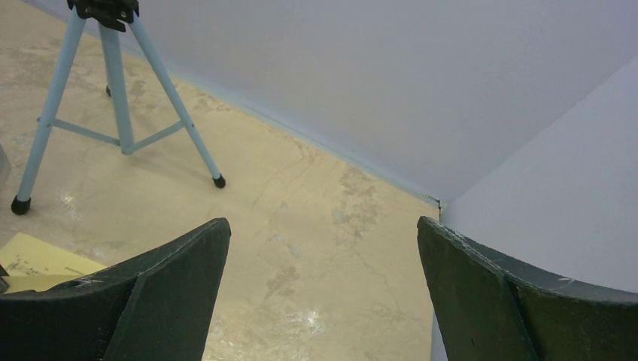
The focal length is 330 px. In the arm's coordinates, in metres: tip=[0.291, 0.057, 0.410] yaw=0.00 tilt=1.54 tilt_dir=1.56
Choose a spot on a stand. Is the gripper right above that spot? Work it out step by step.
Stand: at (104, 14)
Going straight down, the gripper lands: below the image
Gap right in the image ≈ -0.212 m
Gap up in the image ≈ 0.277 m
Image right, in the arm's axes = (cos(yaw), sin(yaw)) = (cos(0.00), sin(0.00)) = (1.000, 0.000)
Image up, in the arm's axes = (-sin(yaw), cos(yaw)) = (0.000, 1.000)
Move = gap right · image right + gap up · image up = -0.212 · (1.000, 0.000) + 0.277 · (0.000, 1.000) = (-0.212, 0.277) m
New position = tip + move = (0.291, 0.057) + (-0.212, 0.277) = (0.079, 0.334) m
Distance to move = √((-0.212)² + 0.277²) = 0.349 m
Lined up (within 0.02 m)? 0.349 ≥ 0.02, so no
